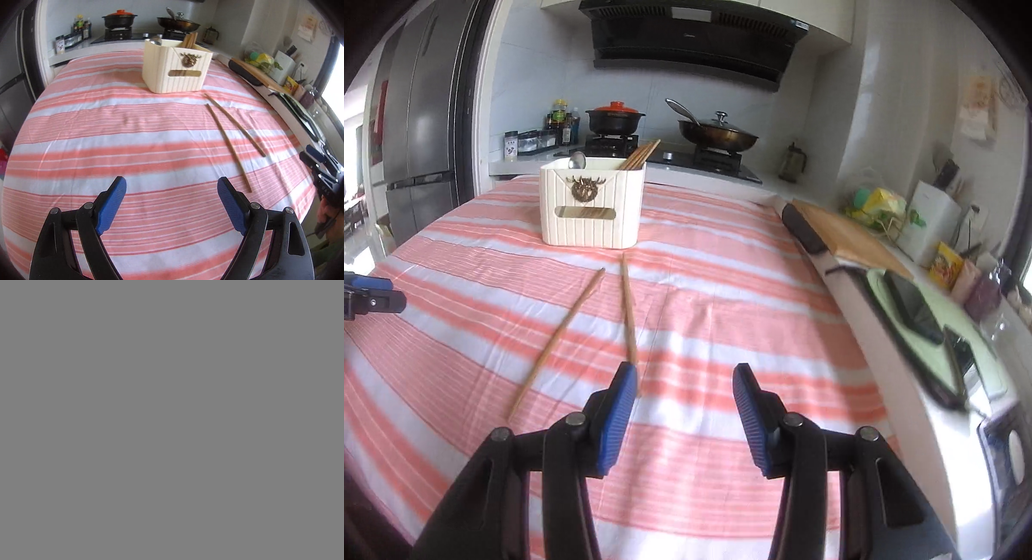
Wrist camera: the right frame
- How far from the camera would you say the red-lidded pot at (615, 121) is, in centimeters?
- 83.4 centimeters
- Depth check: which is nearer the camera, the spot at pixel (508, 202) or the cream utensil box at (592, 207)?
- the cream utensil box at (592, 207)
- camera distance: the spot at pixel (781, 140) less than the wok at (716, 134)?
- no
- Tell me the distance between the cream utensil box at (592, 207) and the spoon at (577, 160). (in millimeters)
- 137 millimeters
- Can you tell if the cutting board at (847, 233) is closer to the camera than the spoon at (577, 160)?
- no
